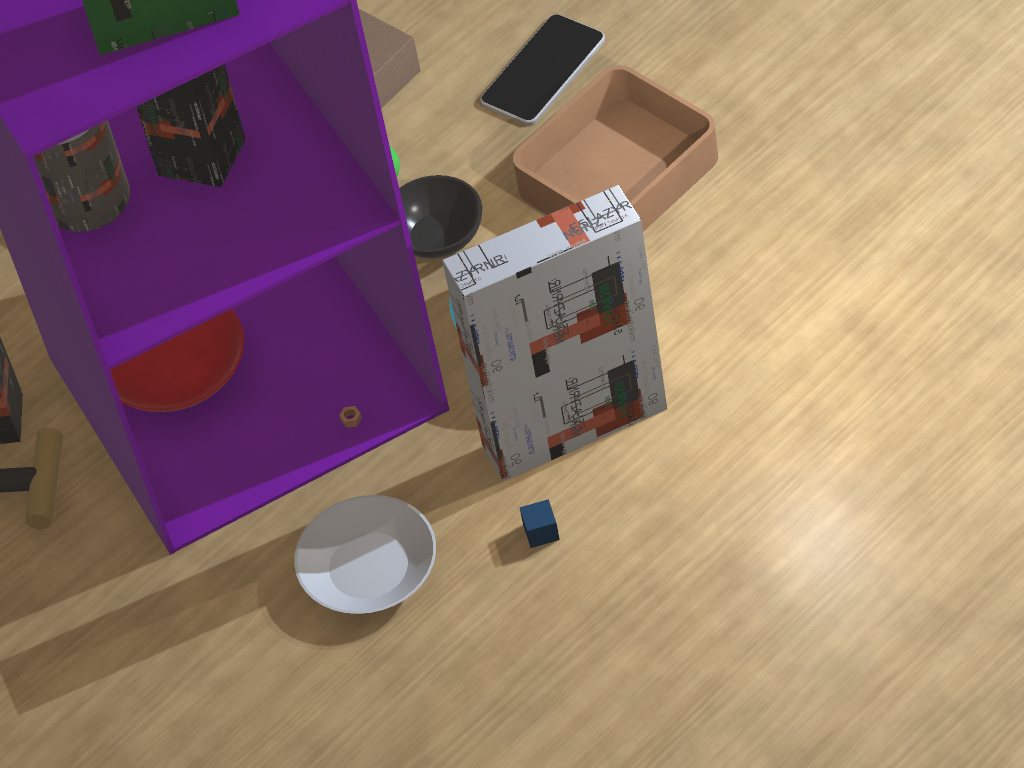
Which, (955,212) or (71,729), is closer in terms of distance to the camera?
(71,729)

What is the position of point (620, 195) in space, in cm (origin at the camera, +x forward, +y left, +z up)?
(307.6, -10.4, 18.0)

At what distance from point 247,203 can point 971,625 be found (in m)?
0.808

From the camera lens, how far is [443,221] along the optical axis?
3.477 m

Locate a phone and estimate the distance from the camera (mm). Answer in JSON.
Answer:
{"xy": [542, 69], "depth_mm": 3590}

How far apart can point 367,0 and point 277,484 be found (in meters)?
0.688

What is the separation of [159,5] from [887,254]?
3.033ft

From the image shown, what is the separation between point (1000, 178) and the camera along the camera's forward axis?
3.424m

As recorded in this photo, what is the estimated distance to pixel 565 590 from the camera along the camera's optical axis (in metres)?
3.170

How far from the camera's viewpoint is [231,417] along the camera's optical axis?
3.346m

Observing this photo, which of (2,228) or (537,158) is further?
(537,158)

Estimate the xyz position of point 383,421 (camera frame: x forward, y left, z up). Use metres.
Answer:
(3.319, 0.133, -0.039)

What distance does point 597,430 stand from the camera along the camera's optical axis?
10.712 feet

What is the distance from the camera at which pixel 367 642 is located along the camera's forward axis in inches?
124.46

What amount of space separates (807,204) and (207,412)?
26.59 inches

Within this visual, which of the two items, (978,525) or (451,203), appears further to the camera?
(451,203)

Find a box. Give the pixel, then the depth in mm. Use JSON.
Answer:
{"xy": [558, 332], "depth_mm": 3124}

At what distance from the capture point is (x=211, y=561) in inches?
127.71

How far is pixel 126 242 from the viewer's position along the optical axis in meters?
3.106
